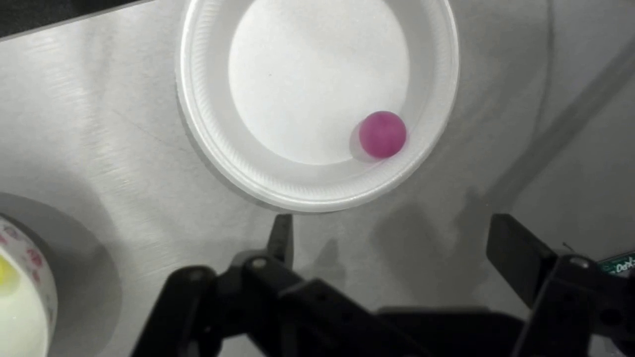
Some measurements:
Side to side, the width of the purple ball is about 4 centimetres.
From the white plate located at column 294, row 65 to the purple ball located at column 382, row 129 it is 9 centimetres.
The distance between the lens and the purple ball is 31 centimetres.
